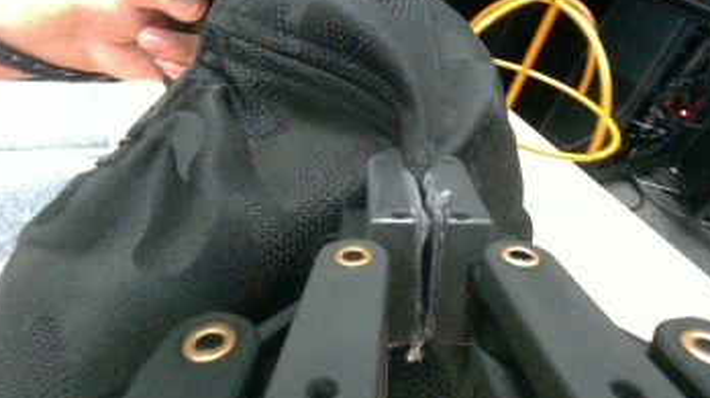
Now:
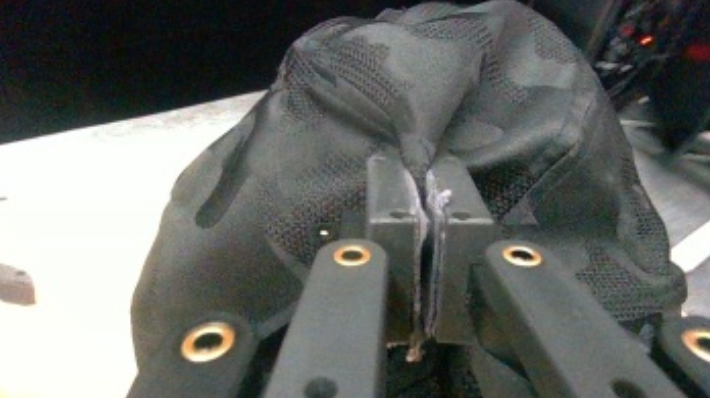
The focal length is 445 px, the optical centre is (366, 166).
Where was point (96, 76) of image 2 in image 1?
hidden
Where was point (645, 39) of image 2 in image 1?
[683, 111]
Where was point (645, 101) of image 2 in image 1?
[675, 171]
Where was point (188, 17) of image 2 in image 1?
hidden
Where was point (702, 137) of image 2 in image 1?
out of view
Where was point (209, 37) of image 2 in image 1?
hidden
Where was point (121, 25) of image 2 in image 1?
hidden
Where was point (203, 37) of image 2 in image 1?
hidden
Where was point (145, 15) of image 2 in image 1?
out of view
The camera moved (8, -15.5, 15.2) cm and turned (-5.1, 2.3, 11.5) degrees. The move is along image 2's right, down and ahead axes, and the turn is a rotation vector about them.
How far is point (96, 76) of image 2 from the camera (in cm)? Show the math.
Match in image 1: hidden, so can't triangulate
Depth by eye: about 115.4 cm
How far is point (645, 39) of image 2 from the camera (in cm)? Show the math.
Match in image 1: (683, 111)
Lens distortion: small
With the camera's turn undone = (683, 111) rotated by (5.1, -2.3, -11.5) degrees = (642, 12)
Disparity in y = 12 - 39 = -27 px
Pixels from centre = 12 - 166 = -154 px
Depth = (focal length * move down - pixels from centre * move ahead) / disparity = (445 * (-15.5) - (-154) * 15.2) / (-27) = (-6897.5 - (-2340.8)) / (-27) = -4556.7 / (-27) = 168.8 cm
